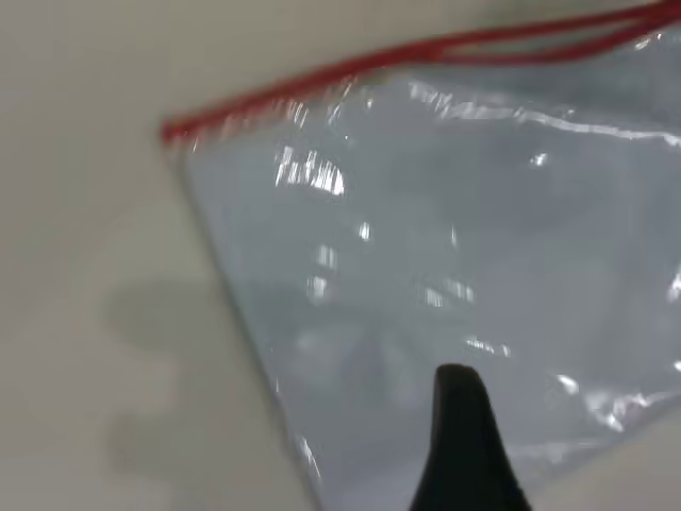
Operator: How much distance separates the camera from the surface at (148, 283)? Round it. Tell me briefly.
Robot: 0.31 m, roughly.
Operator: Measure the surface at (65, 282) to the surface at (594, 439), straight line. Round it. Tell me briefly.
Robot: About 0.27 m, straight-line.
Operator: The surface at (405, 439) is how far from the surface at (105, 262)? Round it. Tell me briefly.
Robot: About 0.16 m, straight-line.
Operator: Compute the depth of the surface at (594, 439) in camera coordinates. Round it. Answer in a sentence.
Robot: I'd estimate 0.33 m.
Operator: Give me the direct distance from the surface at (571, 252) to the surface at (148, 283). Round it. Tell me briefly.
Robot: Somewhere around 0.21 m.
